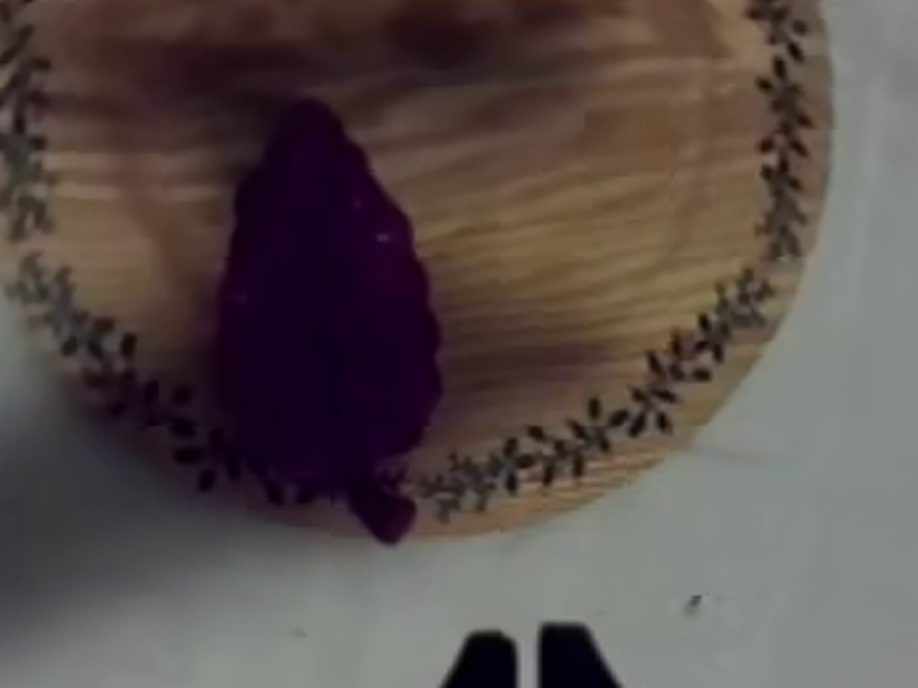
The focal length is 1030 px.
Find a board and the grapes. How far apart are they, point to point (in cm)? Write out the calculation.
Board: at (580, 154), depth ≈ 33.4 cm
Grapes: at (321, 310), depth ≈ 26.9 cm
Gap in the image plane ≈ 9.1 cm
Depth gap = 33.4 - 26.9 = 6.5 cm
Straight-line distance = sqrt(gap in the image plane^2 + depth gap^2) = sqrt(9.1^2 + 6.5^2) = 11.2 cm
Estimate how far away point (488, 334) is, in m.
0.330
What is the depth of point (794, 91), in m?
0.350
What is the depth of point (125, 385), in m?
0.285
